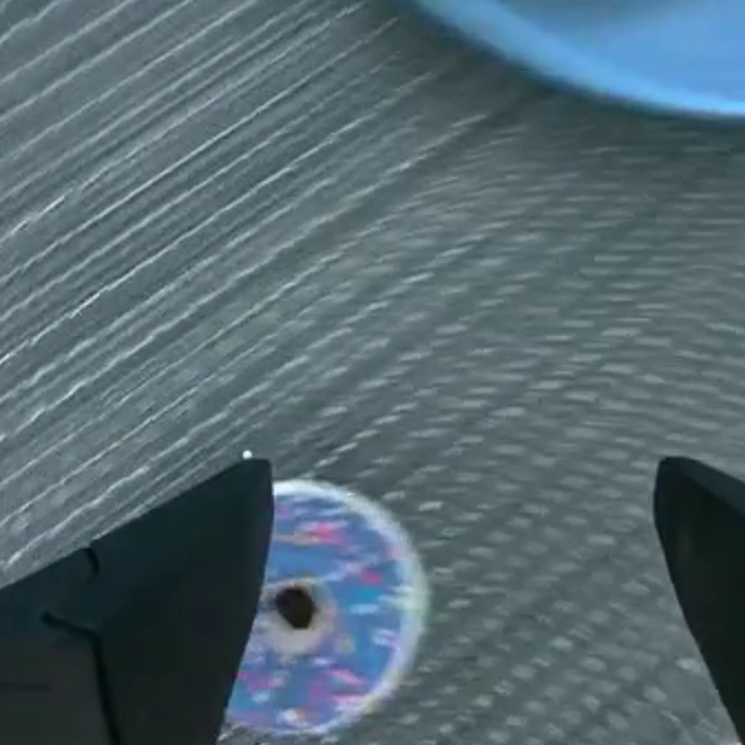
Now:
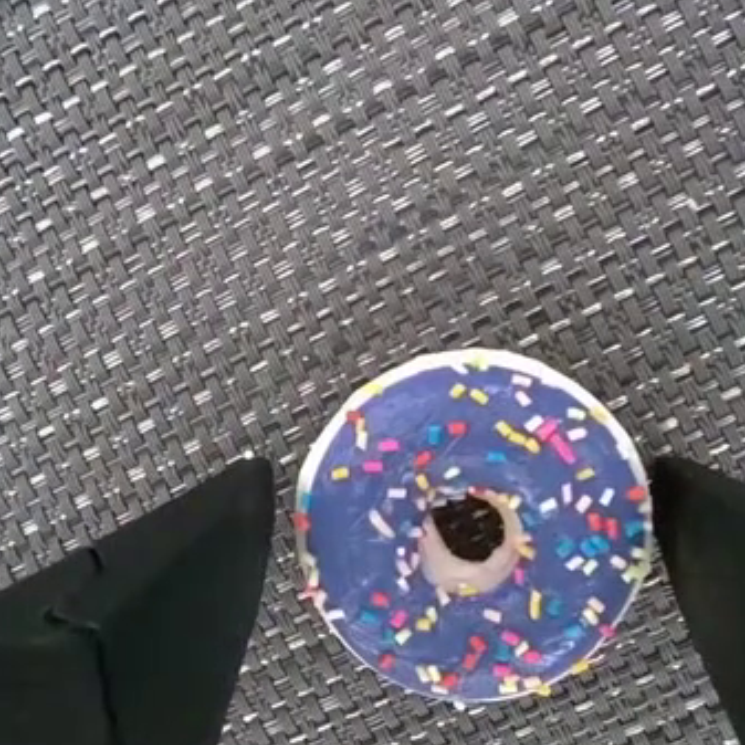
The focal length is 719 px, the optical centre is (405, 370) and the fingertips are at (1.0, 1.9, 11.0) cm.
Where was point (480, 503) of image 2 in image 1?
[296, 593]
